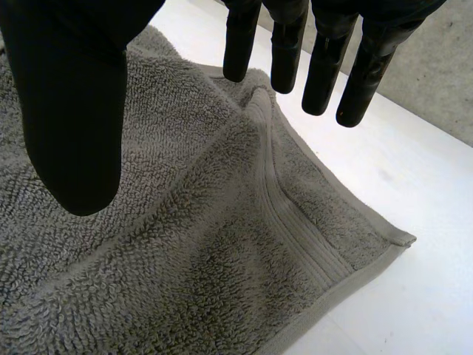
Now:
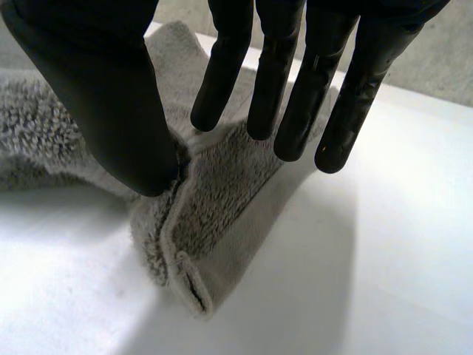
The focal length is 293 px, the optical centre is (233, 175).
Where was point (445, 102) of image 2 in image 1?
out of view
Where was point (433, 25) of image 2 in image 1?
out of view
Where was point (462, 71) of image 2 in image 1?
out of view
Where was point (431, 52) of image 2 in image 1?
out of view
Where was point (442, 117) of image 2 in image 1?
out of view
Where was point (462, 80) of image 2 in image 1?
out of view
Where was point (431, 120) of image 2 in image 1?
out of view
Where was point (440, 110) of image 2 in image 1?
out of view
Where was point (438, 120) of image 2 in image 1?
out of view
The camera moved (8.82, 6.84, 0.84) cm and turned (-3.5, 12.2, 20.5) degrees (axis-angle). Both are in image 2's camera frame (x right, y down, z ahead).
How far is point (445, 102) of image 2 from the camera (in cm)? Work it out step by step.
Match in image 1: out of view, so can't triangulate
Depth ~ 51.8 cm
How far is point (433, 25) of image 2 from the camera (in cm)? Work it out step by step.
Match in image 1: out of view, so can't triangulate
Depth ~ 50.2 cm
